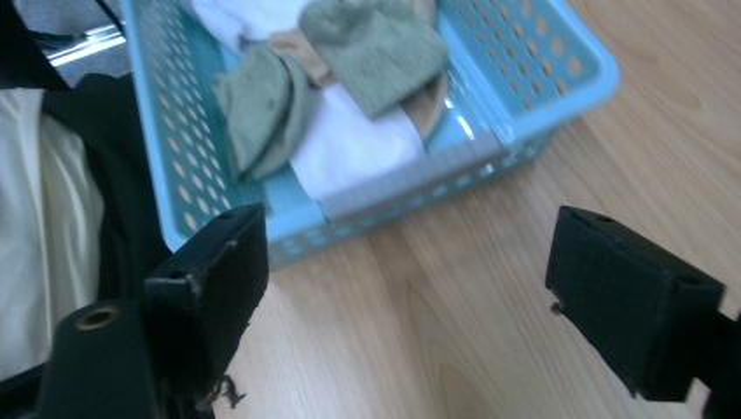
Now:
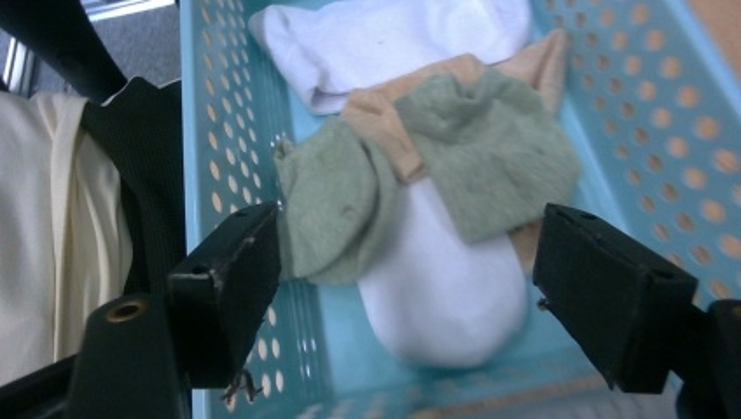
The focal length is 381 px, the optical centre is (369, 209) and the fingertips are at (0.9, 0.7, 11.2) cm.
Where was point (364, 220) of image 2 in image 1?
[283, 106]
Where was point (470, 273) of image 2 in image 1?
[378, 140]
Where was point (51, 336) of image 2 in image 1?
[40, 260]
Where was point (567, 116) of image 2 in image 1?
[444, 27]
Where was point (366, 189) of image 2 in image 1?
[281, 83]
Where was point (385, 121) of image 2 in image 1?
[300, 52]
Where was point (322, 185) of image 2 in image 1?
[251, 96]
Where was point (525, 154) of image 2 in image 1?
[402, 43]
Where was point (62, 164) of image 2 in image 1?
[29, 135]
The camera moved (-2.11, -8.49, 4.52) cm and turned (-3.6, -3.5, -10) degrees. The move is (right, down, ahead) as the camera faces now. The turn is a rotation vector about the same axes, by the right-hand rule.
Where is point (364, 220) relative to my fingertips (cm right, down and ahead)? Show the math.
Same point in image 1: (283, 106)
Lens distortion: small
Corrected for the turn = (283, 106) rotated by (3.6, 3.5, 10) degrees = (327, 70)
Shift in y = 70 - 220 = -150 px
Pixels from centre = 70 - 209 = -139 px
Depth = (focal length · move down - pixels from centre · move ahead) / shift = (381 · (-8.49) - (-139) · 4.52) / (-150) = (-3234.69 - (-628.28)) / (-150) = -2606.41 / (-150) = 17.4 cm
Right of the camera = (x - centre x) · depth / focal length = (364 - 369) · 17.4 / 381 = -0.2 cm
Down from the camera = (y - centre y) · depth / focal length = (220 - 209) · 17.4 / 381 = 0.5 cm
Offset = (right, down, depth) - fingertips = (-0.2, 0.5, 17.4) - (0.9, 0.7, 11.2) = (-1.1, -0.2, 6.2) cm
Would the fingertips close on that exact spot? no
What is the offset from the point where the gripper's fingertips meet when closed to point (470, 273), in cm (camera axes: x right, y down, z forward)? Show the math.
Same point in image 1: (378, 140)
Lens distortion: small
Corrected for the turn = (378, 140) rotated by (3.6, 3.5, 10) degrees = (416, 119)
Shift in y = 119 - 273 = -154 px
Pixels from centre = 119 - 209 = -90 px
Depth = (focal length · move down - pixels from centre · move ahead) / shift = (381 · (-8.49) - (-90) · 4.52) / (-154) = (-3234.69 - (-406.8)) / (-154) = -2827.89 / (-154) = 18.4 cm
Right of the camera = (x - centre x) · depth / focal length = (470 - 369) · 18.4 / 381 = 4.9 cm
Down from the camera = (y - centre y) · depth / focal length = (273 - 209) · 18.4 / 381 = 3.1 cm
Offset = (right, down, depth) - fingertips = (4.9, 3.1, 18.4) - (0.9, 0.7, 11.2) = (4.0, 2.4, 7.2) cm
Would the fingertips close on that exact spot? no
